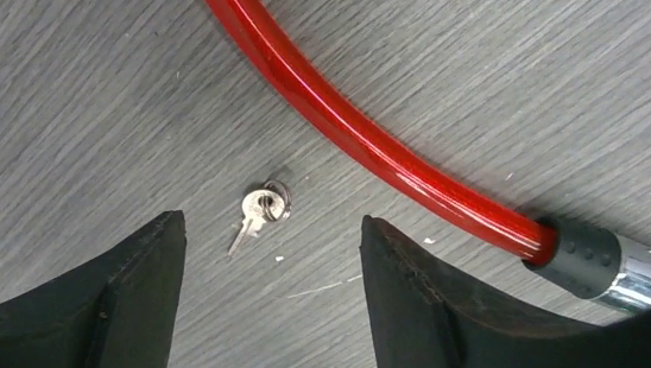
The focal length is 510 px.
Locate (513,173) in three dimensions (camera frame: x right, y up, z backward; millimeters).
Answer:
(63, 4, -180)

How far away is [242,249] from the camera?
0.639 feet

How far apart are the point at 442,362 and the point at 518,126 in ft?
0.359

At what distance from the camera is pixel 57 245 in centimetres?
19.3

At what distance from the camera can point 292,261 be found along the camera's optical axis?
198 mm

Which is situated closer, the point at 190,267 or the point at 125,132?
the point at 125,132

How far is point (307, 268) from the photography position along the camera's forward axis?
0.200 m

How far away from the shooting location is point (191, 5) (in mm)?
148

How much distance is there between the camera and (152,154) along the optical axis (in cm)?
17.3

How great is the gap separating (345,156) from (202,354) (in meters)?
0.114

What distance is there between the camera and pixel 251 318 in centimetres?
21.3

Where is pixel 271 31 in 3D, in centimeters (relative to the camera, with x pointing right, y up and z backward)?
(-1.6, 4.4, -14.5)

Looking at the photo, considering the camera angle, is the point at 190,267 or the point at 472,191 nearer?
the point at 472,191

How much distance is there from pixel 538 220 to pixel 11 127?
185 mm

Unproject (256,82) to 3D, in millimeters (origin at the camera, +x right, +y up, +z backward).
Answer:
(-22, 32, -161)

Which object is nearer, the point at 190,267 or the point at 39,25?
the point at 39,25

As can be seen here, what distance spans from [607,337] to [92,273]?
8.2 centimetres

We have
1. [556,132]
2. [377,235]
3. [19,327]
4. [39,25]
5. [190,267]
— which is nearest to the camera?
[19,327]

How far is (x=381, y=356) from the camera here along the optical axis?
126 millimetres

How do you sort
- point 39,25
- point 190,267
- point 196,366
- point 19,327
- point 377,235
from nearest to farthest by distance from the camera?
point 19,327
point 377,235
point 39,25
point 190,267
point 196,366

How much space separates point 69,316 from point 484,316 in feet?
0.197

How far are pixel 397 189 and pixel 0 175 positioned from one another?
141mm

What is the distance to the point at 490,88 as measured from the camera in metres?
0.163
